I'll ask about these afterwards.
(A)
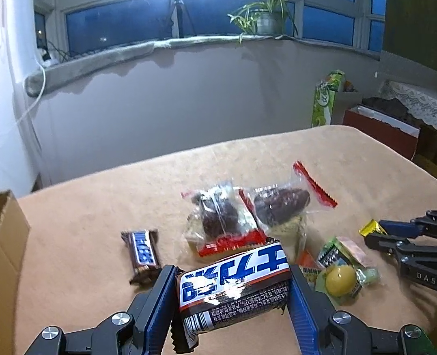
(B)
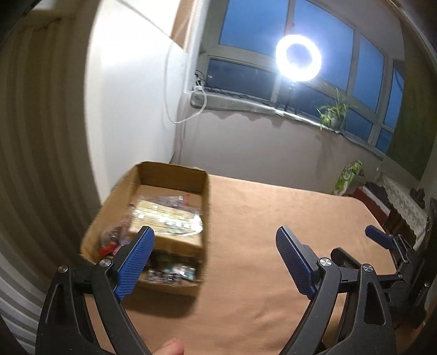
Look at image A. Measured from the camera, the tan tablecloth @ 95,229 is 27.7 centimetres away.
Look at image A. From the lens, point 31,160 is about 65.4 centimetres away.
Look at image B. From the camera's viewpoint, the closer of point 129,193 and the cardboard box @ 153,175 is point 129,193.
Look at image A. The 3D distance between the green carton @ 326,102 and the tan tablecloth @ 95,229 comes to 97.7 centimetres.
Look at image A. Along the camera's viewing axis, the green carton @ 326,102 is 94.9 centimetres out.
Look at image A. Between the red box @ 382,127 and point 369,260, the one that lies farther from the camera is the red box @ 382,127.
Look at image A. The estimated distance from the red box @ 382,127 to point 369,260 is 77.2 centimetres.
